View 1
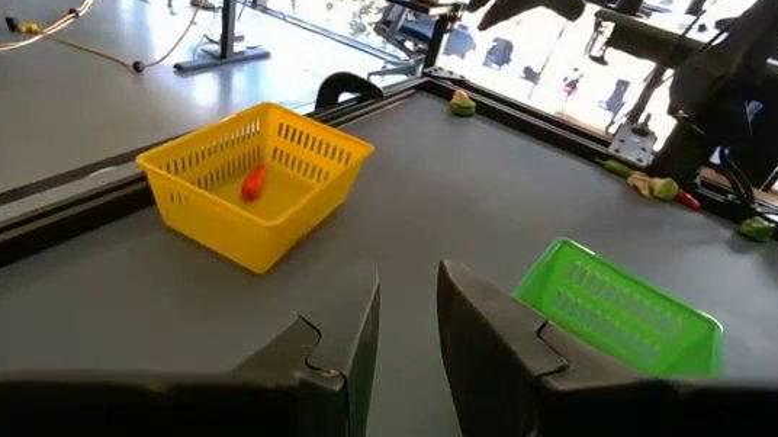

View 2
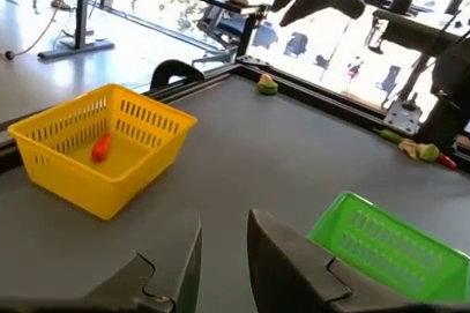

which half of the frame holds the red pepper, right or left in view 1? Left.
